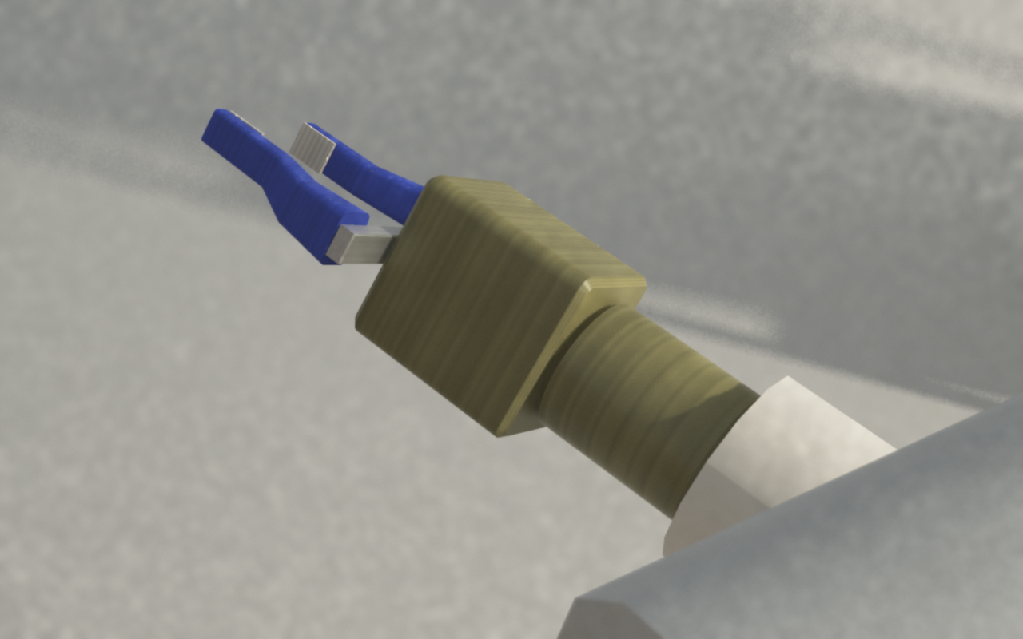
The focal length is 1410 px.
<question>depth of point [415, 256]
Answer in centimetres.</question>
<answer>~41.3 centimetres</answer>
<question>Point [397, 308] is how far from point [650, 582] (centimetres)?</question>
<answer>~23.1 centimetres</answer>
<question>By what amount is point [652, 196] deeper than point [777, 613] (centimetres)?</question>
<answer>~76.1 centimetres</answer>
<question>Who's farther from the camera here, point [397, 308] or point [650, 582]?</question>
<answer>point [397, 308]</answer>
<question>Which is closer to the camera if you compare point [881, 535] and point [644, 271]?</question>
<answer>point [881, 535]</answer>
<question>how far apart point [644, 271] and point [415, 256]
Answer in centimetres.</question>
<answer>~48.9 centimetres</answer>
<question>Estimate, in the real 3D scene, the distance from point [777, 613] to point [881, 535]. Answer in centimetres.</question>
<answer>~2.1 centimetres</answer>
